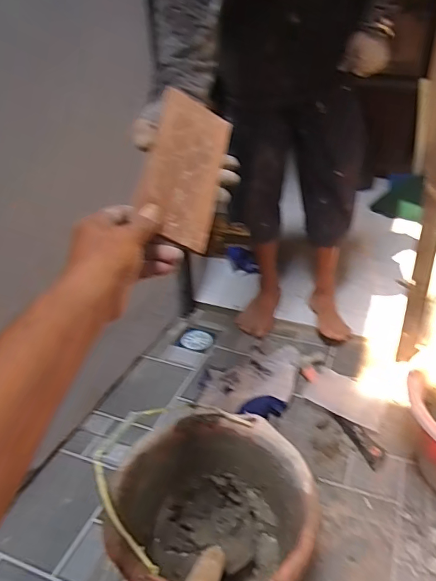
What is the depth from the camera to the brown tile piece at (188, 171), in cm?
54.5
